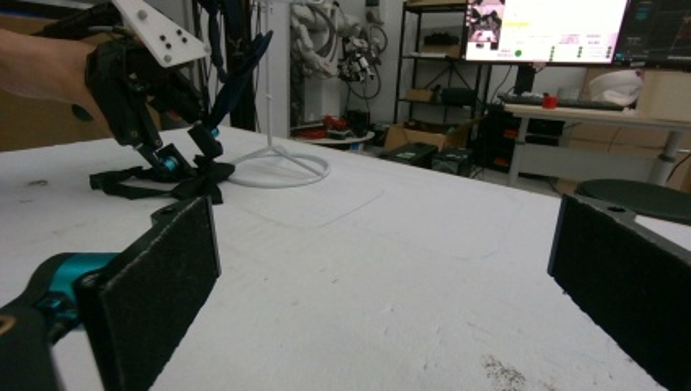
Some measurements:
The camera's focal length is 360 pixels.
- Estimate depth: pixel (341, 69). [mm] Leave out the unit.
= 3072
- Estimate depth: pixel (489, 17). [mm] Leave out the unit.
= 1527
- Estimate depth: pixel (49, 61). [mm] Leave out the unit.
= 298
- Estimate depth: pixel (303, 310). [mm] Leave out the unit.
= 202
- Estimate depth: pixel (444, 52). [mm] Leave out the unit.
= 2896
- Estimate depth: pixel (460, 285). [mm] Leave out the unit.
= 231
